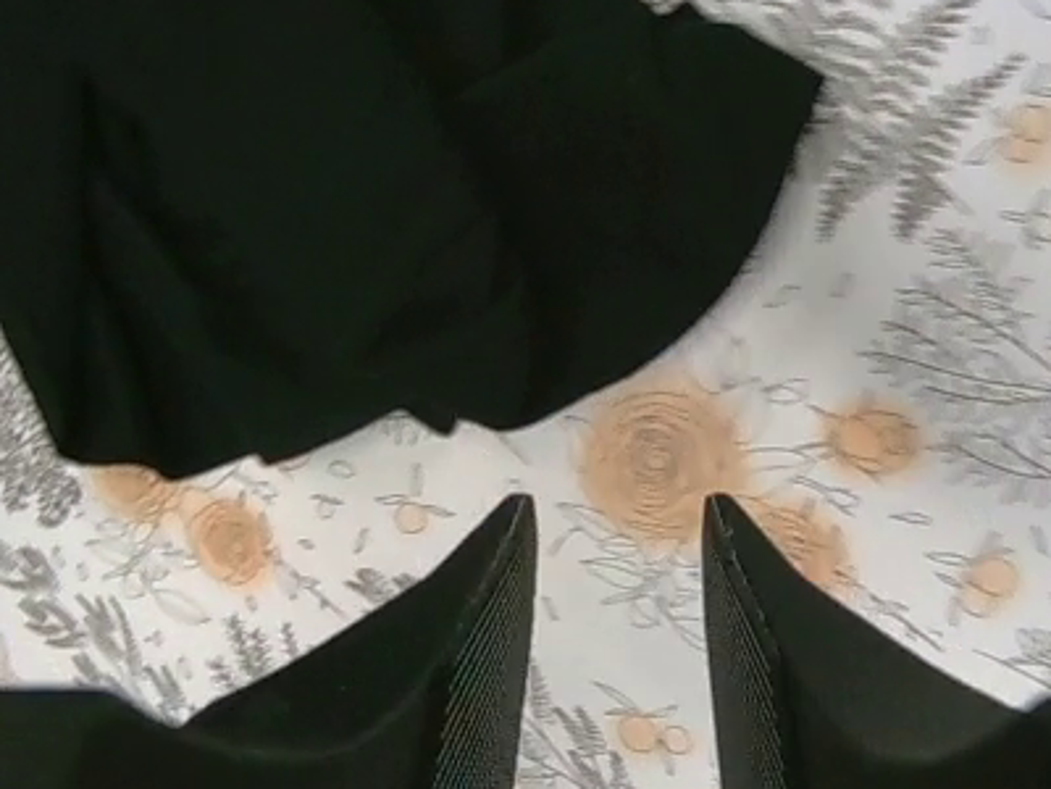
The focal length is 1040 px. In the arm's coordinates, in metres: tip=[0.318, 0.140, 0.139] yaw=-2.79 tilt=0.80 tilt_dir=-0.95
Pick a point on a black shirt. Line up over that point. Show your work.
Black shirt: pixel (258, 135)
Spot straight below the gripper: (750, 408)
Offset right in the image ≈ -0.124 m
Offset up in the image ≈ 0.069 m
Image right, in the arm's axes = (cos(yaw), sin(yaw)) = (cos(-2.79), sin(-2.79)) = (-0.939, -0.344)
Image up, in the arm's axes = (-sin(yaw), cos(yaw)) = (0.344, -0.939)
Move = offset right × image right + offset up × image up = -0.124 × (-0.939, -0.344) + 0.069 × (0.344, -0.939) = (0.140, -0.022) m
Goal = tip + move = (0.318, 0.140) + (0.140, -0.022) = (0.458, 0.118) m
Distance to move = √(0.140² + (-0.022)²) = 0.142 m
Lined up already (within 0.02 m)? 0.142 ≥ 0.02, so no
